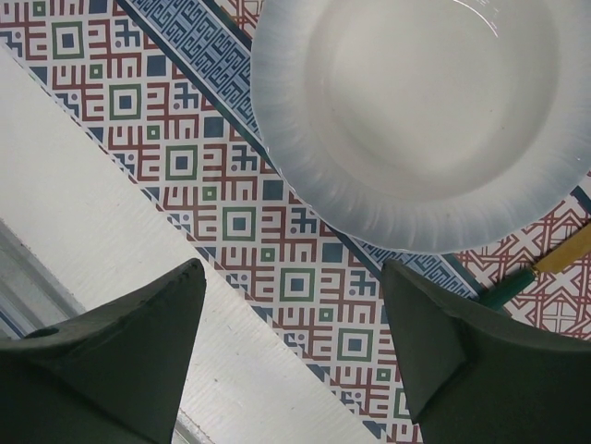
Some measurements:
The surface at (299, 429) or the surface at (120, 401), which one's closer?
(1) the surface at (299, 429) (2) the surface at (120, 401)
2
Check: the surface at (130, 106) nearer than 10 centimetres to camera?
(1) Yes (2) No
2
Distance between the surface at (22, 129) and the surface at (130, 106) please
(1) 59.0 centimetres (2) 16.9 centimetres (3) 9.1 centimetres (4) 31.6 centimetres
3
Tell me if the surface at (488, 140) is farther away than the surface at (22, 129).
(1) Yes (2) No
2
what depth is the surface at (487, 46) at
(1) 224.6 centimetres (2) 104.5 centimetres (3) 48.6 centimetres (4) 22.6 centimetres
4
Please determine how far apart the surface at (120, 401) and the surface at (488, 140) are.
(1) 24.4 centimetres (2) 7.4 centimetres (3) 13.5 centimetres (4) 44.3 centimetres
1
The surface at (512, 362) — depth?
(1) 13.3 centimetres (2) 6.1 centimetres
2
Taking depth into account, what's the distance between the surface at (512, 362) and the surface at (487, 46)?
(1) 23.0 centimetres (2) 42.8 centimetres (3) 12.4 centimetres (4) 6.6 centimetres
1
